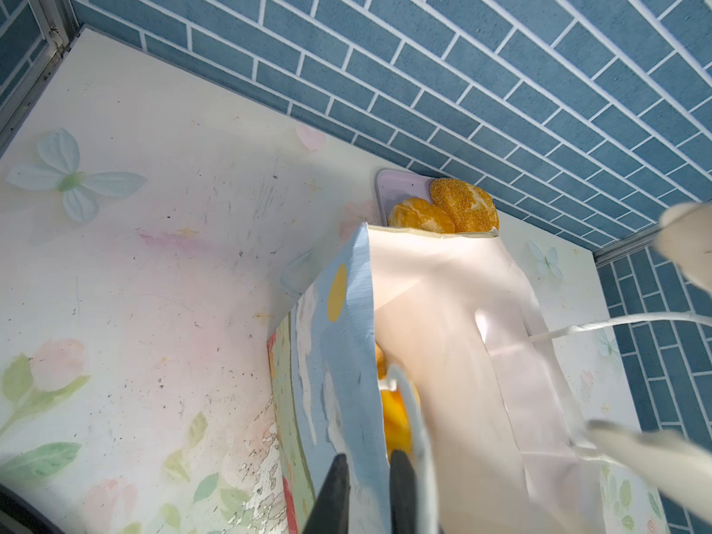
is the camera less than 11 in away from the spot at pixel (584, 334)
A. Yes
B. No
B.
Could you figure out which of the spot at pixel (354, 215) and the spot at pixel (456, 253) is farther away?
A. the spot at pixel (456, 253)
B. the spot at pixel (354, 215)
B.
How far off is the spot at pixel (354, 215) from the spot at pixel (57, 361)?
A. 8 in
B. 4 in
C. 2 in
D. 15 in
D.
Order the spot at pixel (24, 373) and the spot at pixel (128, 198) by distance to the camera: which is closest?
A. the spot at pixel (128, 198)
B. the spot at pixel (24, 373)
B.
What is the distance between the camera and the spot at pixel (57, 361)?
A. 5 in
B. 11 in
B.
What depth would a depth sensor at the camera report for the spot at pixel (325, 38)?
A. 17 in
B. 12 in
A.
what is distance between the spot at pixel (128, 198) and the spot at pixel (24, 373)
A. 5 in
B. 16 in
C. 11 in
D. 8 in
D.
